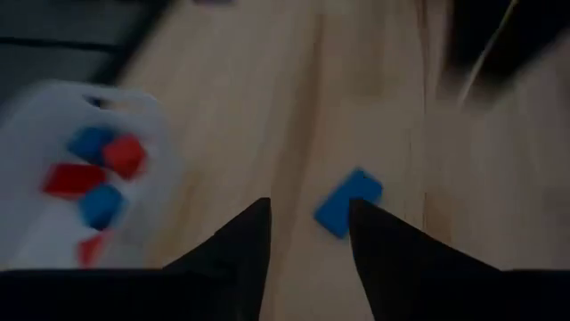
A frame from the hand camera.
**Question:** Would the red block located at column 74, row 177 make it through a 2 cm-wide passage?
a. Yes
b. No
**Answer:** b.

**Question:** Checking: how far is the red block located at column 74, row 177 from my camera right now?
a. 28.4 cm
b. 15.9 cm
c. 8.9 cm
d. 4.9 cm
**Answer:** a.

